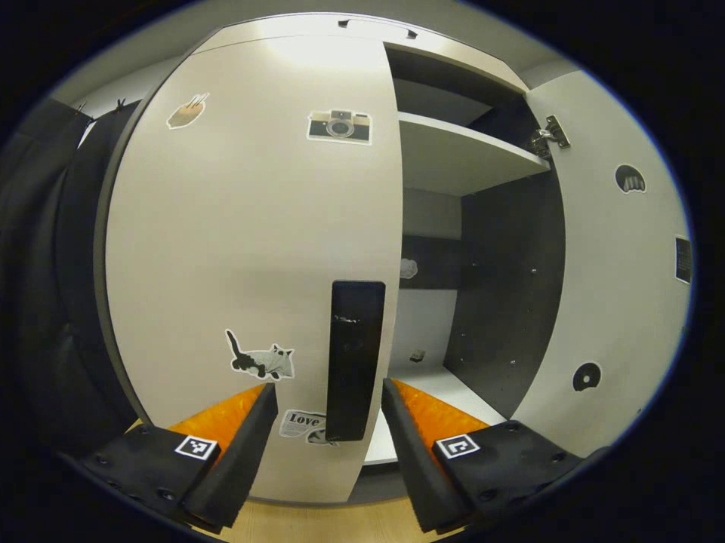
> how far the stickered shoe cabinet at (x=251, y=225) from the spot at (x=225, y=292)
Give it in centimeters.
roughly 5.6 centimetres
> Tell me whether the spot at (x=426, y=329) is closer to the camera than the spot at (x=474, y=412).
nope
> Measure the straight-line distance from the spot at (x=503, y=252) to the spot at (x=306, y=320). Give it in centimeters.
I get 34.6 centimetres.
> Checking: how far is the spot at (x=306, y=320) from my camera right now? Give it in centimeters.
The depth is 15.6 centimetres.
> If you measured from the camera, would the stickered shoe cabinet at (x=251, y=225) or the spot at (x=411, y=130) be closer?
Pretty sure it's the stickered shoe cabinet at (x=251, y=225).
